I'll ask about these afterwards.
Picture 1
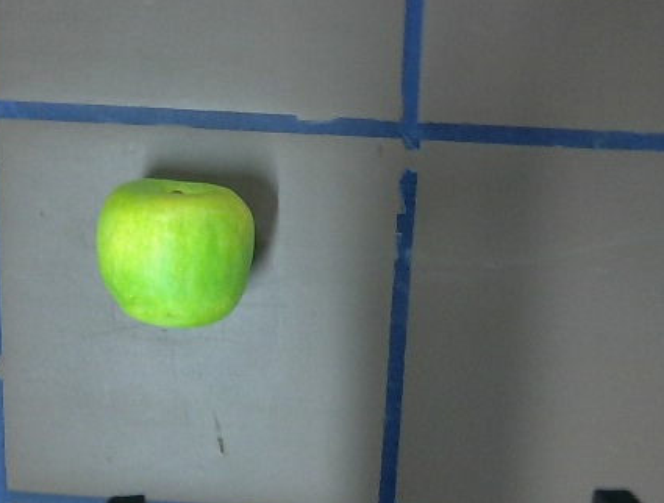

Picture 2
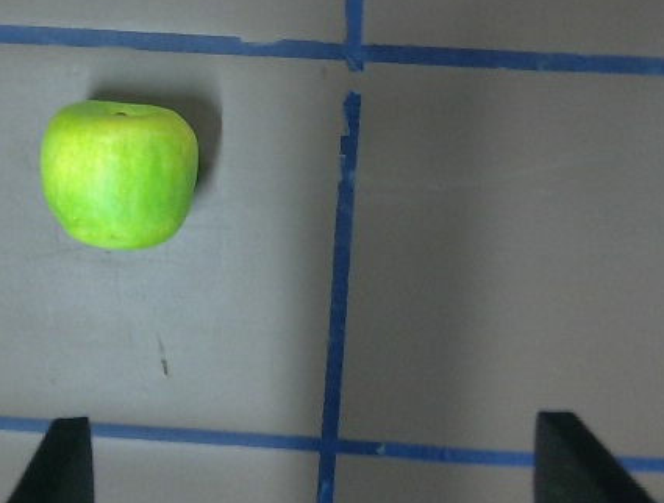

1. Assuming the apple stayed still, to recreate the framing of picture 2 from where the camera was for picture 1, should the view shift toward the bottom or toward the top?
Toward the bottom.
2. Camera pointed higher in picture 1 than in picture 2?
Yes.
